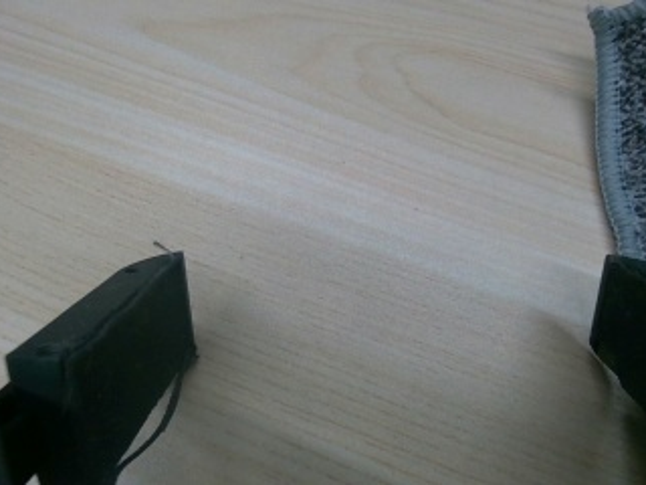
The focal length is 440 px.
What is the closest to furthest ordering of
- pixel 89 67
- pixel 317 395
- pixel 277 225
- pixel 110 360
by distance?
pixel 110 360
pixel 317 395
pixel 277 225
pixel 89 67

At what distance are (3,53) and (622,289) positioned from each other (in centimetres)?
18.7

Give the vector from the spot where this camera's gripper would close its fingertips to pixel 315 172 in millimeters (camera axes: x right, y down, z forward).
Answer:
(-18, -26, 10)

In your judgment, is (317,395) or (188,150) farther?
(188,150)

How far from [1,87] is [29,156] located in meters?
0.032

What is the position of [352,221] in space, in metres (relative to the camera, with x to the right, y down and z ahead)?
(0.008, -0.005, 0.113)

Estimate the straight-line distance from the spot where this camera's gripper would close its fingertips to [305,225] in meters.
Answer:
0.023

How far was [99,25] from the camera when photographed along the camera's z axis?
155 mm

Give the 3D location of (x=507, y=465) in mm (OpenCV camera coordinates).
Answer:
(37, 45, 85)

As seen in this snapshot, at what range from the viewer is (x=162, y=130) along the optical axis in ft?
0.428

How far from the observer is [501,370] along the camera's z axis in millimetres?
94

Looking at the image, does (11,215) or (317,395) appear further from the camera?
(11,215)

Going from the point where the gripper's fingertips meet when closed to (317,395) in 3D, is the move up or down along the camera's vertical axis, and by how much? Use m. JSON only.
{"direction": "down", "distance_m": 0.026}

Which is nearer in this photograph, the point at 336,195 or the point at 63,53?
the point at 336,195

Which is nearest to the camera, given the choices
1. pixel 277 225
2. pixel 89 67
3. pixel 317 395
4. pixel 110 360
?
pixel 110 360

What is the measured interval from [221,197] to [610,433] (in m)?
0.106

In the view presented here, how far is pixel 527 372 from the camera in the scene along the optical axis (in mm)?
93

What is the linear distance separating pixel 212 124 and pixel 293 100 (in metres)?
0.025

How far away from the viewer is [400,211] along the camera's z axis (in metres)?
0.114

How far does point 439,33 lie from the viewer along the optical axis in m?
0.147

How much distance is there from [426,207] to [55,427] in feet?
0.295

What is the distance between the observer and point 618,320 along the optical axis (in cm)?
7.4

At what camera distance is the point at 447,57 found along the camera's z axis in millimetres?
141

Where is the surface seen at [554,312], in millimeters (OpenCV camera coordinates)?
(54, 16, 99)

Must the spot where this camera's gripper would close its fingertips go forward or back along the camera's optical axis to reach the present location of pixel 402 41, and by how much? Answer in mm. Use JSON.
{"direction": "forward", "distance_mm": 34}

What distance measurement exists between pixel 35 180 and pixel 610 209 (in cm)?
15.5

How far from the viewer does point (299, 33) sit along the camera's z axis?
149 millimetres
